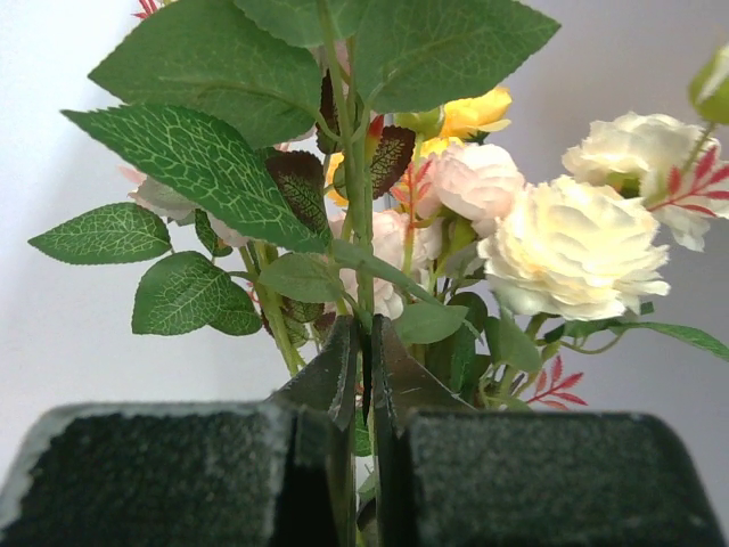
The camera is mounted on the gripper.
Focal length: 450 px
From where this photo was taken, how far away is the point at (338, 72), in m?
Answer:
0.11 meters or so.
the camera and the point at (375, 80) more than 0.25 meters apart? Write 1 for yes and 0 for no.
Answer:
0
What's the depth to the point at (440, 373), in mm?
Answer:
Depth: 223 millimeters.
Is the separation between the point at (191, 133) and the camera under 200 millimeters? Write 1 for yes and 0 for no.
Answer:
1
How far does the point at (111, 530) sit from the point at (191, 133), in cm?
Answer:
Around 9 centimeters, point to point.
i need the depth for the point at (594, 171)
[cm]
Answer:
Roughly 19 centimeters from the viewpoint.
